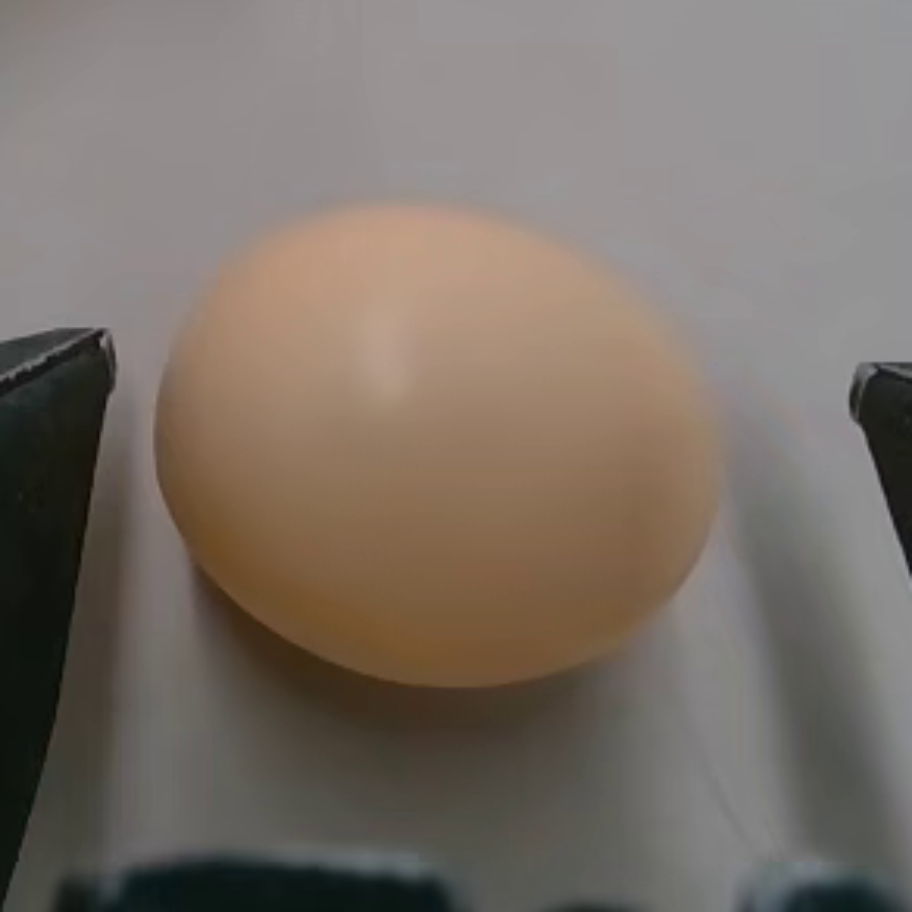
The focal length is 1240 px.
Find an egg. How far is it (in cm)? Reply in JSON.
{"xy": [435, 438], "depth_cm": 8.6}
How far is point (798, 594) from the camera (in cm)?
11.7
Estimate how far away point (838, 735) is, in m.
0.113
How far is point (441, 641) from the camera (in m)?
0.088
